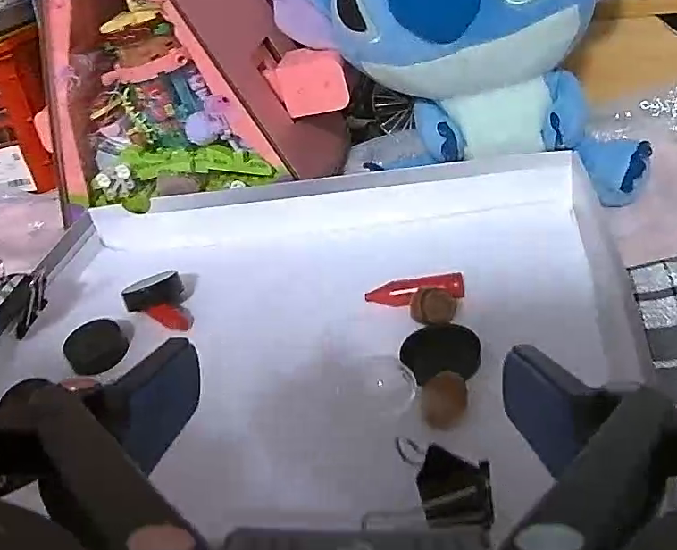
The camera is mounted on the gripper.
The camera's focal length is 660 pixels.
the binder clip at column 455, row 485 depth estimate (cm): 18.9
farther of pixel column 537, row 298 and the brown nut at column 444, row 397: pixel column 537, row 298
the binder clip at column 455, row 485 distance from the brown nut at column 444, row 397 (cm): 5.4
